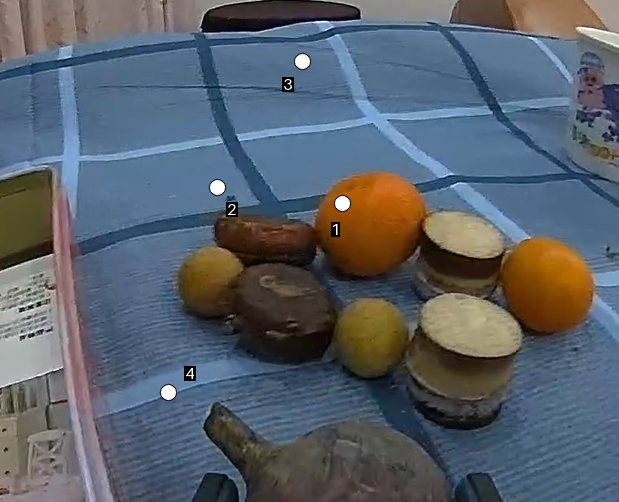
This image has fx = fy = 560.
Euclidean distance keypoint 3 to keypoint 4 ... 305 millimeters.
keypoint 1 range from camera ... 220 millimeters.
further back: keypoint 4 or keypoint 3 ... Keypoint 3.
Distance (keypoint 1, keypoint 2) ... 101 millimeters.
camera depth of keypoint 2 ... 298 millimeters.
